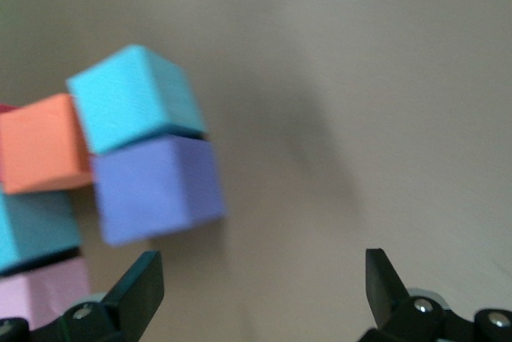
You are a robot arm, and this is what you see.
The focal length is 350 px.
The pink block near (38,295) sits 25.1 centimetres from the camera.
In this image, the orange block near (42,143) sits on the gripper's left.
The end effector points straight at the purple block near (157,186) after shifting 7.3 centimetres to the left and 1.6 centimetres up.
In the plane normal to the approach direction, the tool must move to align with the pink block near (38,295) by 17.1 centimetres to the left and 7.2 centimetres down.
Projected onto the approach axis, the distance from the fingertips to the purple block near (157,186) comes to 6.2 centimetres.
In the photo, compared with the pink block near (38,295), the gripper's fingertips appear higher.
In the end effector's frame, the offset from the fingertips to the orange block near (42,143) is 16.4 centimetres to the left, 4.0 centimetres up and 8.7 centimetres forward.
